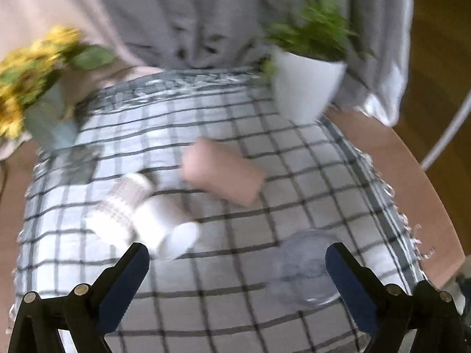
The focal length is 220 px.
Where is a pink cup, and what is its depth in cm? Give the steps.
Pixel: (222, 175)
Edges: (183, 154), (261, 188)
Span in the image = √((261 − 183)² + (188 − 154)²) = 85 px
True span ≈ 11.3 cm
Depth = focal length × true span ÷ span in the image = 220 × 11.3 ÷ 85 = 29.2 cm
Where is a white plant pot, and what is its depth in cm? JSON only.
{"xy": [306, 88], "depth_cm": 35.0}
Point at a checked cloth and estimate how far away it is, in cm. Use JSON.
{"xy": [204, 313], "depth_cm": 22.8}
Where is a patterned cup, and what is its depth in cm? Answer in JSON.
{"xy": [121, 206], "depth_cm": 24.4}
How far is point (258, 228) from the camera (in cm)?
29.6
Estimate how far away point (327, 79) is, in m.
0.328
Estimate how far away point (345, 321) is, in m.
0.215
